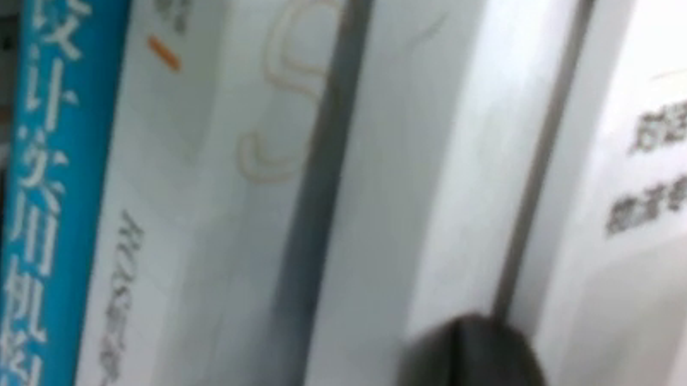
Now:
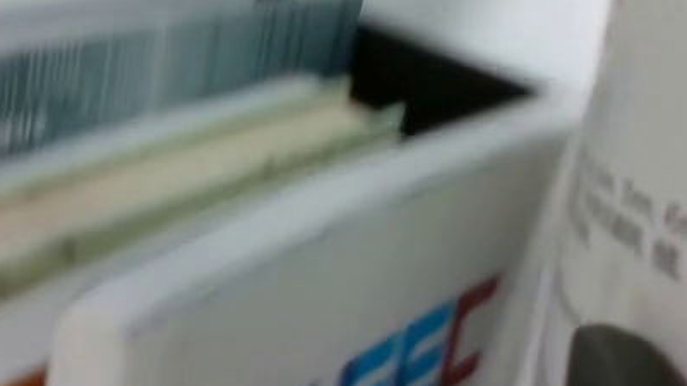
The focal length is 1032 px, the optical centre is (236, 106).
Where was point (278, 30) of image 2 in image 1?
out of view
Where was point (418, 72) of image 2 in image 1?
out of view
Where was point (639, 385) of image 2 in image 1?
on the gripper
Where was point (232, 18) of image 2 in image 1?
out of view
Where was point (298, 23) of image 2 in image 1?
out of view
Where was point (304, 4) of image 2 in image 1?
out of view
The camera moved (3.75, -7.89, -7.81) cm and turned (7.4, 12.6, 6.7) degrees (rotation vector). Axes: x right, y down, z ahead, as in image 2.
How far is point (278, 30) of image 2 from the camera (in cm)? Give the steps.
Match in image 1: out of view, so can't triangulate
Estimated depth ≈ 30.6 cm
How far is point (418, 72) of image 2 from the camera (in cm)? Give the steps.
Match in image 1: out of view, so can't triangulate
Estimated depth ≈ 33.1 cm
